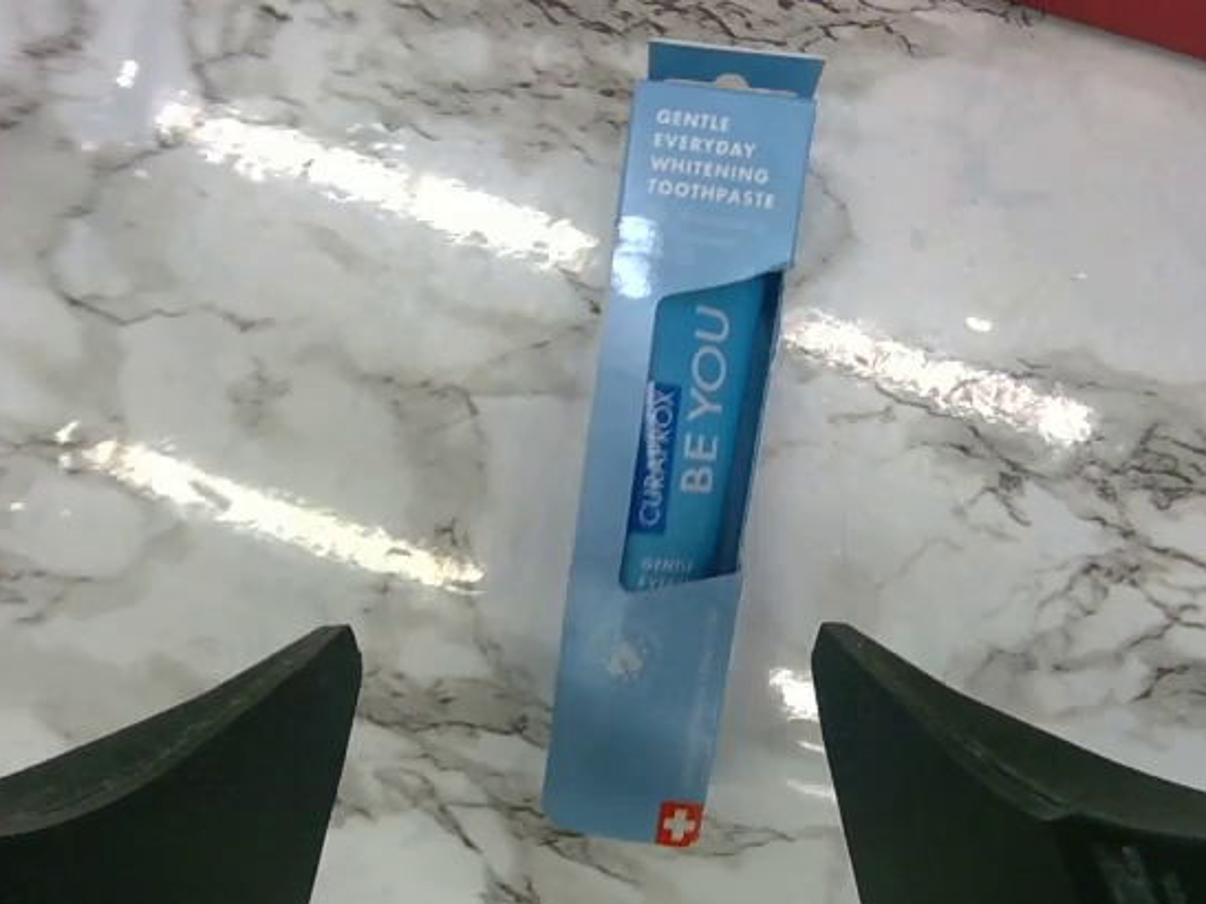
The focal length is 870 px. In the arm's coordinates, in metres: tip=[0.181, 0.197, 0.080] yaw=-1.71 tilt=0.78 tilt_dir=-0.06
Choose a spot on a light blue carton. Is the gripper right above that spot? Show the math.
Light blue carton: at (722, 115)
Spot straight below the gripper: (599, 613)
Offset right in the image ≈ 0.024 m
Offset up in the image ≈ 0.099 m
Image right, in the arm's axes = (cos(yaw), sin(yaw)) = (cos(-1.71), sin(-1.71)) = (-0.139, -0.990)
Image up, in the arm's axes = (-sin(yaw), cos(yaw)) = (0.990, -0.139)
Move = offset right × image right + offset up × image up = 0.024 × (-0.139, -0.990) + 0.099 × (0.990, -0.139) = (0.095, -0.038) m
Goal = tip + move = (0.181, 0.197) + (0.095, -0.038) = (0.276, 0.159) m
Length of the move = √(0.095² + (-0.038)²) = 0.102 m
Lined up (within 0.02 m)? 0.102 ≥ 0.02, so no
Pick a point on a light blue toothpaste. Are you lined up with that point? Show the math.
Light blue toothpaste: at (706, 329)
Spot straight below the gripper: (599, 613)
Offset right in the image ≈ 0.022 m
Offset up in the image ≈ 0.059 m
Image right, in the arm's axes = (cos(yaw), sin(yaw)) = (cos(-1.71), sin(-1.71)) = (-0.139, -0.990)
Image up, in the arm's axes = (-sin(yaw), cos(yaw)) = (0.990, -0.139)
Move = offset right × image right + offset up × image up = 0.022 × (-0.139, -0.990) + 0.059 × (0.990, -0.139) = (0.055, -0.030) m
Goal = tip + move = (0.181, 0.197) + (0.055, -0.030) = (0.236, 0.167) m
Length of the move = √(0.055² + (-0.030)²) = 0.063 m
Lined up (within 0.02 m)? 0.063 ≥ 0.02, so no
